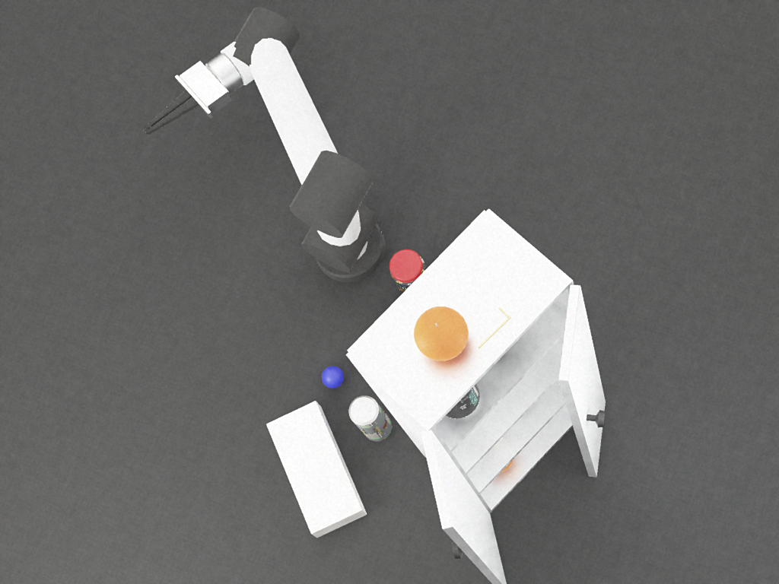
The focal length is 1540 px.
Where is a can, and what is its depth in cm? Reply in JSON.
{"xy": [370, 418], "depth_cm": 265.3}
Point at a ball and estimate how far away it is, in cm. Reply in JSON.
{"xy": [332, 376], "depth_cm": 279.0}
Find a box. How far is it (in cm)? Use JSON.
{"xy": [316, 469], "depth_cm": 273.5}
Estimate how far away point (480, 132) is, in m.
2.930
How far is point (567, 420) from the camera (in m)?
2.714
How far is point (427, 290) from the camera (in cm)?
214.7
